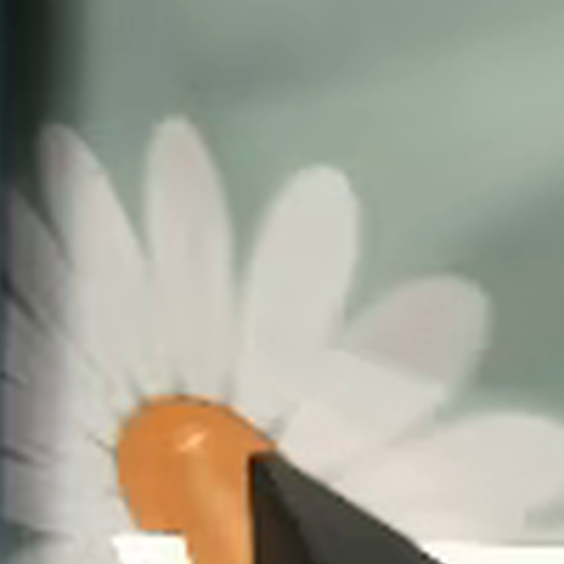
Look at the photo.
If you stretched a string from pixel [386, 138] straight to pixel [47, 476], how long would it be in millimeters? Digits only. 102
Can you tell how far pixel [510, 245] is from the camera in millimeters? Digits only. 157
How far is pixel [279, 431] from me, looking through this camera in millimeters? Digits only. 191
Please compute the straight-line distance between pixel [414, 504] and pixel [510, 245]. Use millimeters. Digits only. 44
